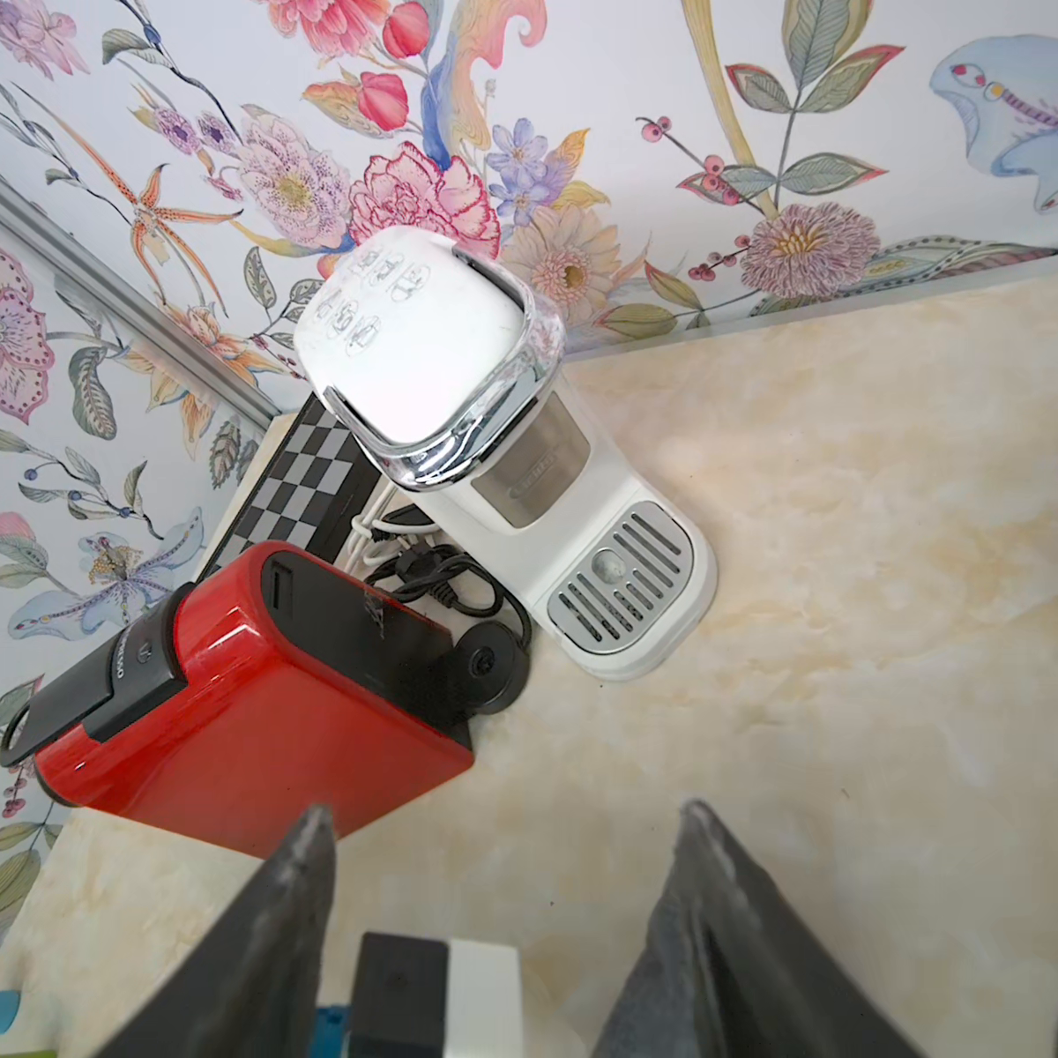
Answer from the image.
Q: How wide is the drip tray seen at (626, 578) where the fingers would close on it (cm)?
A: 6.8 centimeters
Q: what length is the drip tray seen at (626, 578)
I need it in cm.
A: 10.2 centimeters
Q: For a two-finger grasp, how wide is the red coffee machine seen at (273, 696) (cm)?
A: 21.4 centimeters
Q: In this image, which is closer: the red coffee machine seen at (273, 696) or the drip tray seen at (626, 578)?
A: the red coffee machine
